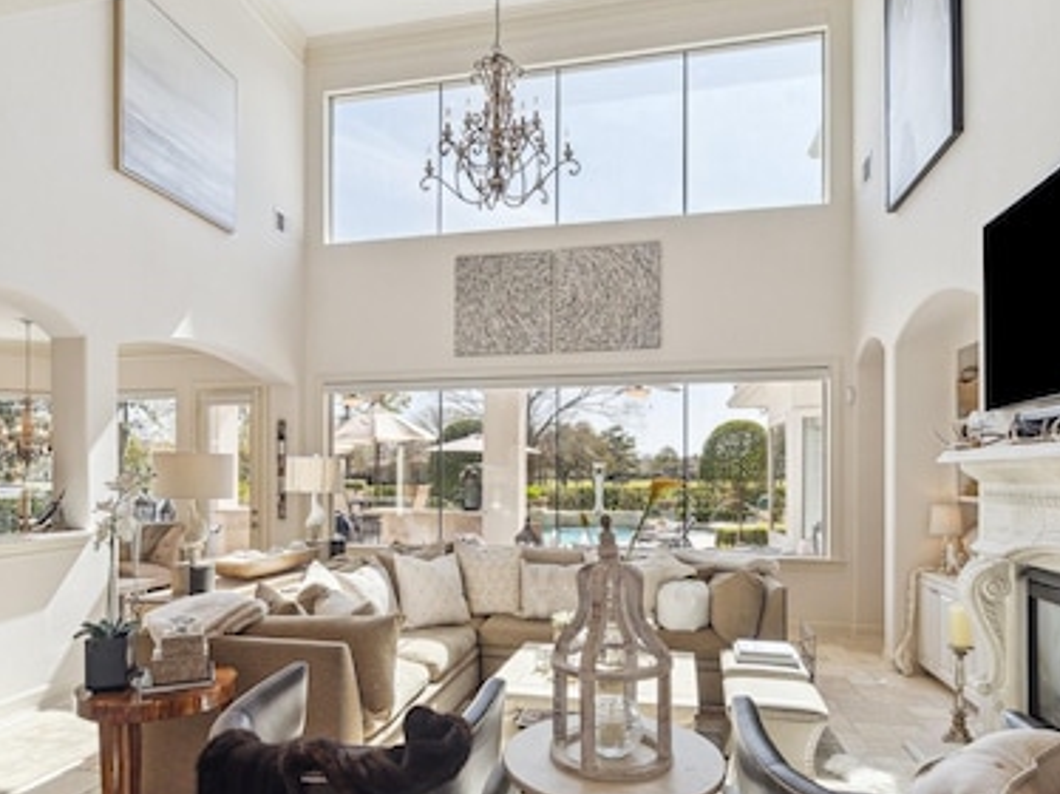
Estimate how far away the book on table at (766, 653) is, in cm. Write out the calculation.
Edge pixels: (732, 651), (800, 654)
Actual size ≈ 32.9 cm
Size in the image = √((800 − 732)² + (654 − 651)²) = 68 px
Focal length ≈ 790 px
Distance = focal length × actual size ÷ size in the image = 790 × 32.9 ÷ 68 = 382.2 cm
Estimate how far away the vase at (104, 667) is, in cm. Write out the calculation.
Edge pixels: (106, 635), (106, 692)
Actual size ≈ 18.4 cm
Size in the image = 692 − 635 = 57 px
Distance = focal length × actual size ÷ size in the image = 790 × 18.4 ÷ 57 = 255.0 cm
